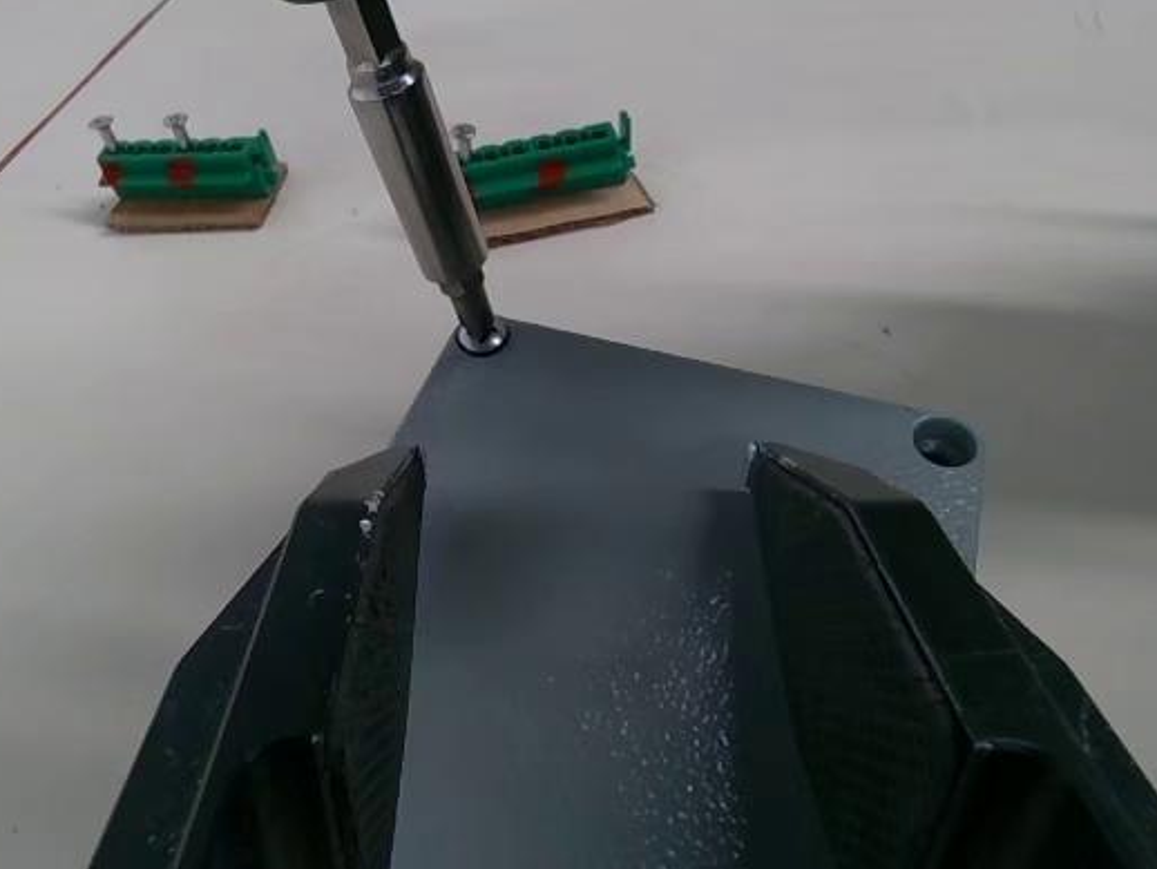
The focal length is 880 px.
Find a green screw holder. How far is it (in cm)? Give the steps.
Pixel: (575, 159)
Endpoints: (545, 138), (558, 192)
Size in the image = √((558 - 545)² + (192 - 138)²) = 56 px
Actual size ≈ 1.3 cm
Depth = focal length × actual size / size in the image = 880 × 1.3 / 56 = 20.4 cm
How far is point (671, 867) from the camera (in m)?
0.081
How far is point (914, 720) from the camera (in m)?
0.062
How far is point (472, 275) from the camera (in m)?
0.115
